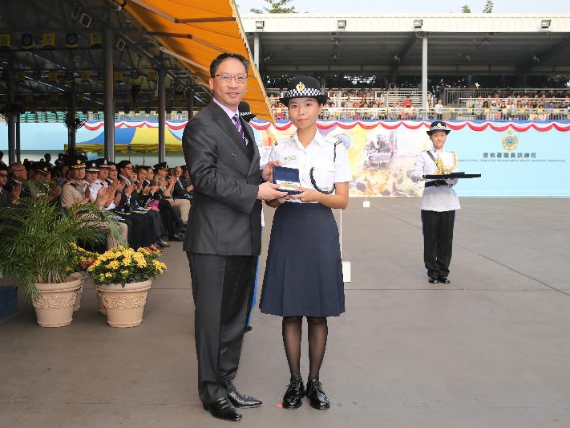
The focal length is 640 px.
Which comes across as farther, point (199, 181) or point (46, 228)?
point (46, 228)

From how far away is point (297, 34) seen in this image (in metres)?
31.4

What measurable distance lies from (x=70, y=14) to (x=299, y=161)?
11.0 metres

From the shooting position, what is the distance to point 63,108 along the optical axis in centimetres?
3066

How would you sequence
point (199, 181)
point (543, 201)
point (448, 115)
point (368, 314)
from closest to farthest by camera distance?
point (199, 181), point (368, 314), point (543, 201), point (448, 115)

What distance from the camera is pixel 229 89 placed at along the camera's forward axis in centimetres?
329

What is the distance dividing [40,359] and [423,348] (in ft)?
8.80

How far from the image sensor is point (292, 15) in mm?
30421

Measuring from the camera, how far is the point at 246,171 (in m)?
3.33

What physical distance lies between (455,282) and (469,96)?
24181 millimetres

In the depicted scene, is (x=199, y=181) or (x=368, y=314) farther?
(x=368, y=314)

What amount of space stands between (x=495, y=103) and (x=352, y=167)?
8.94 m

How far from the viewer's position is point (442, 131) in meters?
7.13

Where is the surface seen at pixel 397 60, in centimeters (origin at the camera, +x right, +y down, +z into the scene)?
(631, -861, 3582)

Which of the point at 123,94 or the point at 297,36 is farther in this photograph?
the point at 297,36

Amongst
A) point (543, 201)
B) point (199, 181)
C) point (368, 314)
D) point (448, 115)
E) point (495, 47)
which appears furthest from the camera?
point (495, 47)

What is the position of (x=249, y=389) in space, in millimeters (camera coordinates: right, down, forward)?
(-210, 1044, 3806)

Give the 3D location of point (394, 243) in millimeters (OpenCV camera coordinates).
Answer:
(1932, 526, 11285)

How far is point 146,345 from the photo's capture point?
4.66 m

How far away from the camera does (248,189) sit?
3153mm

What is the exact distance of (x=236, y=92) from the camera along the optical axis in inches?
130

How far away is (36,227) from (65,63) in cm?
1630

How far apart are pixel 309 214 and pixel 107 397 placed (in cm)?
154
